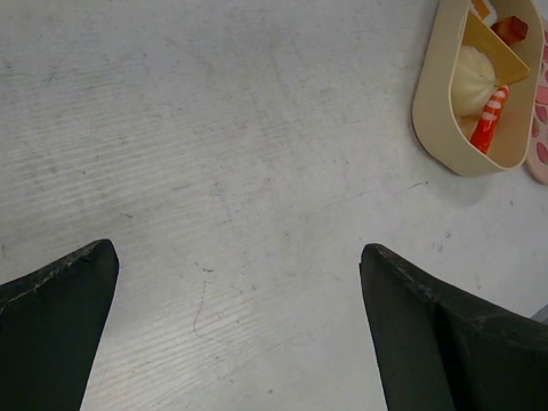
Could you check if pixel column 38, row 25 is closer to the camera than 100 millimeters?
Nope.
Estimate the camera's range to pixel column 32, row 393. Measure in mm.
93
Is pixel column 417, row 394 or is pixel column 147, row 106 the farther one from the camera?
pixel column 147, row 106
